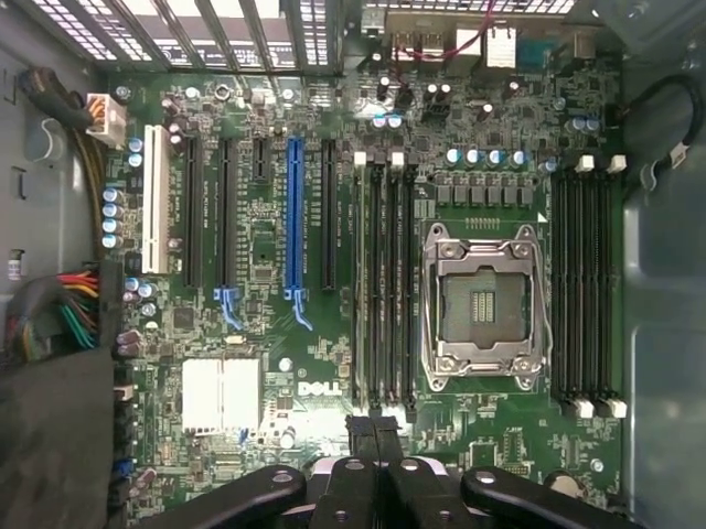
Question: What's the range from the camera to the motherboard at (264, 259)? Reply in plain English.
Answer: Looks like 10 inches.

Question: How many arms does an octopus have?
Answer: Eight arms.

Question: How far is the point at (253, 49) from the point at (383, 234)? Reply in plain English.
Answer: About 5 inches.

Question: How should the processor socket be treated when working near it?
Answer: Gently, without touching the contacts inside.

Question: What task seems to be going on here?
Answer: The gripper seems to be working inside an open computer, perhaps on its memory modules.

Question: how far is the point at (641, 365) from the motherboard at (264, 259) in real life
Reply in plain English.
Answer: Roughly 9 inches.

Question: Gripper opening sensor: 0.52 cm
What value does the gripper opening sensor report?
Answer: The gripper opening sensor reports 0.52 cm.

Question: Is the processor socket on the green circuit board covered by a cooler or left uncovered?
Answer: The processor socket is uncovered, with no cooler on it.

